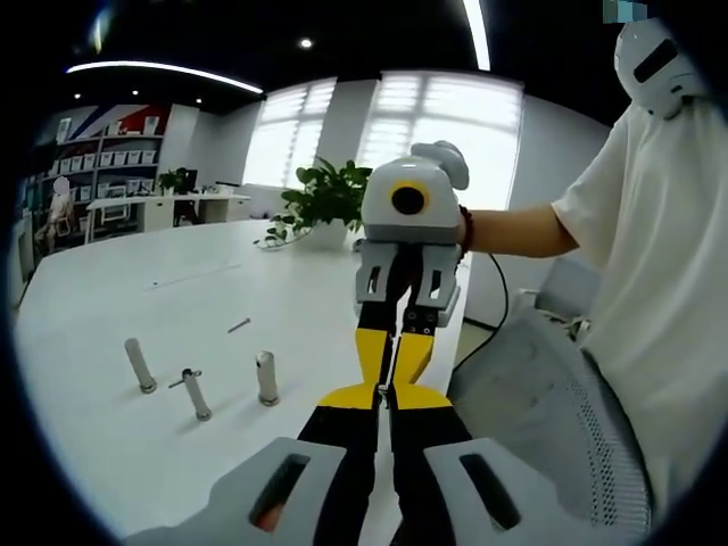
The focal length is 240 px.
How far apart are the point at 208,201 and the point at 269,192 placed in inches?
39.42

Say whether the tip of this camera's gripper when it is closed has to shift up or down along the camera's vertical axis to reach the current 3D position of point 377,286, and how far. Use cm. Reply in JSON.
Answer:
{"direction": "up", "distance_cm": 5.3}

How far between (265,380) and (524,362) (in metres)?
0.297

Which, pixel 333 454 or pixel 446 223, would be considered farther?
pixel 446 223

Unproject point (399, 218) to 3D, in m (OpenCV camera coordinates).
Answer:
(0.014, -0.043, 0.173)

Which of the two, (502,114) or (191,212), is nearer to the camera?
(502,114)

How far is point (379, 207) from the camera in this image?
0.170 meters

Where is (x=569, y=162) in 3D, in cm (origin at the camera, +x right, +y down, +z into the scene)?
(187.5, -114.9, 162.6)

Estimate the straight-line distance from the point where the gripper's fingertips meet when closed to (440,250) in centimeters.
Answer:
11.6

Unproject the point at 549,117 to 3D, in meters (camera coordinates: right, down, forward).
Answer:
(1.749, -1.652, 1.593)

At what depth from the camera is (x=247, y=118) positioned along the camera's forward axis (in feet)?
10.855

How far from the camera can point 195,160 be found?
11.413 feet

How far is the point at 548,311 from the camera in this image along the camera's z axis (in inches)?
66.53

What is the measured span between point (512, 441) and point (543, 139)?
264.0 cm

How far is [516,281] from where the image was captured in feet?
7.012

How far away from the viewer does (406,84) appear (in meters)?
2.195

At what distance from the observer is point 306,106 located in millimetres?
2807

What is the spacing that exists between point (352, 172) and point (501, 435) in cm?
91.3

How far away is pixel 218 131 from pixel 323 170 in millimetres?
5193

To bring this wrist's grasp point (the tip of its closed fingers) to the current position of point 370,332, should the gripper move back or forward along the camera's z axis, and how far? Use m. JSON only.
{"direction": "forward", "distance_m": 0.032}

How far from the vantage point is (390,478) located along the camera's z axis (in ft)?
0.556

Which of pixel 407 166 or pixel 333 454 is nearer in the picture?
pixel 333 454

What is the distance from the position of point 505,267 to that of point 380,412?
230.9 cm

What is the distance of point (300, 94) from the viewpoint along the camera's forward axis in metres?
2.806

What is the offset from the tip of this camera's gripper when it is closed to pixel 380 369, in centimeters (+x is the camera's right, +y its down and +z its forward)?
(-0.3, -0.6, 1.8)

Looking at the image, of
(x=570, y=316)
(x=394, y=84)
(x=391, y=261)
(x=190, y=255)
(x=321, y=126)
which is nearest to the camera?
(x=391, y=261)

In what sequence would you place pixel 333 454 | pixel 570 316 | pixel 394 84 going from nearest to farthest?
pixel 333 454, pixel 570 316, pixel 394 84
